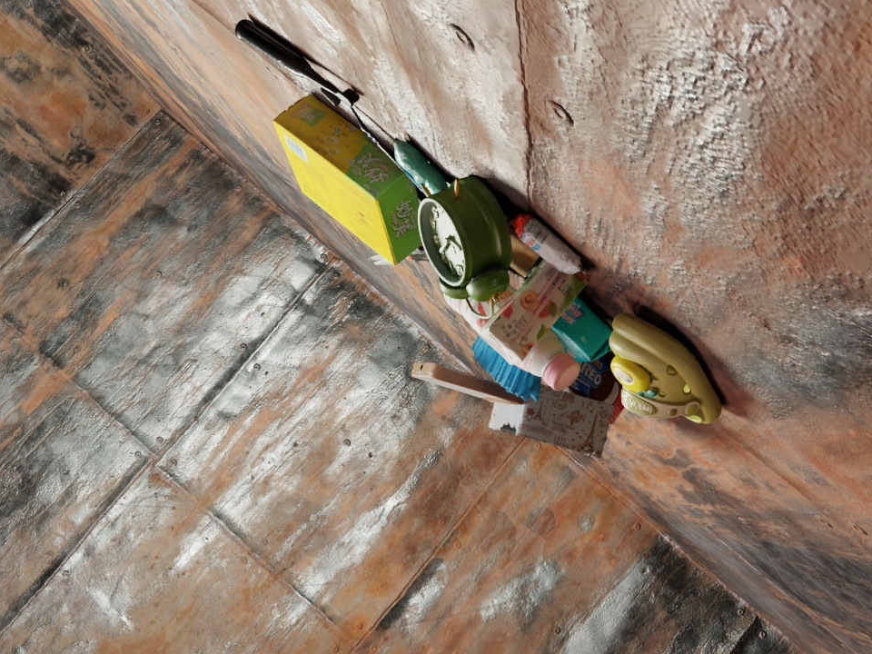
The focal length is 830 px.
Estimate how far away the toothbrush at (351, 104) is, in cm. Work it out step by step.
Edges: (320, 90), (428, 194)
Physical size across the view ≈ 18.4 cm
Size in pixels = √((428 − 320)² + (194 − 90)²) = 150 px
Depth = focal length × physical size ÷ size in pixels = 830 × 18.4 ÷ 150 = 101.8 cm
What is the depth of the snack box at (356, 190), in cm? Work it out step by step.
Edges: (276, 117), (421, 245)
Physical size across the view ≈ 26.8 cm
Size in pixels = √((421 − 276)² + (245 − 117)²) = 193 px
Depth = focal length × physical size ÷ size in pixels = 830 × 26.8 ÷ 193 = 115.3 cm
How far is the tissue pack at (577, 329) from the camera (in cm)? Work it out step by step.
Edges: (562, 311), (605, 355)
Physical size across the view ≈ 7.4 cm
Size in pixels = √((605 − 562)² + (355 − 311)²) = 62 px
Depth = focal length × physical size ÷ size in pixels = 830 × 7.4 ÷ 62 = 99.1 cm
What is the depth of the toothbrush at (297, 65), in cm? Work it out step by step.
Edges: (237, 23), (356, 101)
Physical size across the view ≈ 16.9 cm
Size in pixels = √((356 − 237)² + (101 − 23)²) = 142 px
Depth = focal length × physical size ÷ size in pixels = 830 × 16.9 ÷ 142 = 98.8 cm
